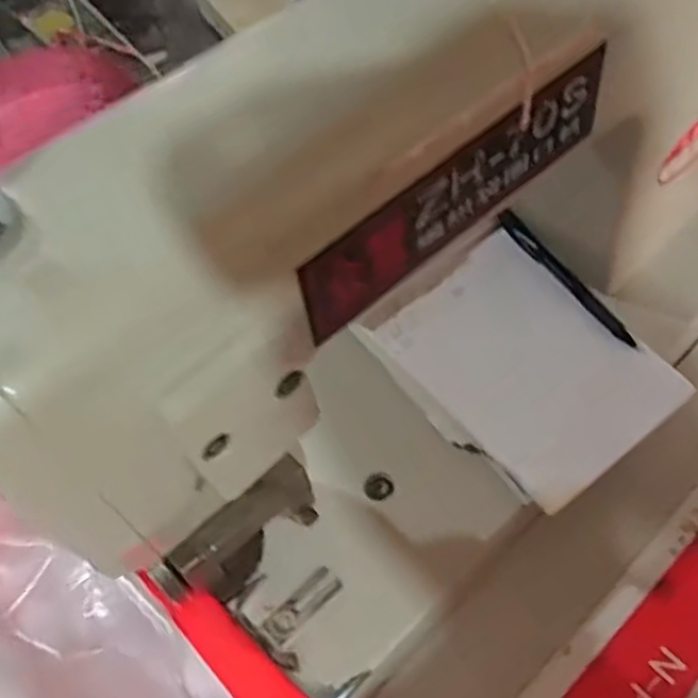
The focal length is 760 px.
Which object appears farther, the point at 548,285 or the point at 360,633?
the point at 548,285

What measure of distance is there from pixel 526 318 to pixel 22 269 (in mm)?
327

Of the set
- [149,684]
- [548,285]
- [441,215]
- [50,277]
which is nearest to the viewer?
[50,277]

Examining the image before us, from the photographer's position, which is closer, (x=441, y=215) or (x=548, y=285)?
(x=441, y=215)

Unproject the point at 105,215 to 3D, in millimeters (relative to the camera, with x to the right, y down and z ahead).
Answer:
(-69, -38, 229)

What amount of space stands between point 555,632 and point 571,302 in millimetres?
205

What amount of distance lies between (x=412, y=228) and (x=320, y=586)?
0.692 ft

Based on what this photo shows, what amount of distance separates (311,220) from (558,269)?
0.28 m

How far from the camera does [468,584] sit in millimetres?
404

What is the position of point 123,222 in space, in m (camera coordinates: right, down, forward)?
(-0.064, -0.035, 0.229)

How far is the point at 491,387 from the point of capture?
453 millimetres

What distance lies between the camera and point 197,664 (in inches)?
15.21

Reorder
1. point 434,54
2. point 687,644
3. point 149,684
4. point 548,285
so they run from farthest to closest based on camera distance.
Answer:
point 548,285
point 687,644
point 149,684
point 434,54

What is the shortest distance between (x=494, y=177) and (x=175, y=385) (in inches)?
6.10

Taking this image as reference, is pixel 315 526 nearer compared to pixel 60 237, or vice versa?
pixel 60 237

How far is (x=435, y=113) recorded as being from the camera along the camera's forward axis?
10.48 inches

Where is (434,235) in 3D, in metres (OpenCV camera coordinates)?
(0.034, -0.044, 0.301)

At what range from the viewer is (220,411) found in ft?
0.84

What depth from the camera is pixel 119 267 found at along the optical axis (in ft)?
0.74

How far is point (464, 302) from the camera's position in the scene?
491 mm

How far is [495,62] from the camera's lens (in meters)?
0.28

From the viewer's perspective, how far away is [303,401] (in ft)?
0.94

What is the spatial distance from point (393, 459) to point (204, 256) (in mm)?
270
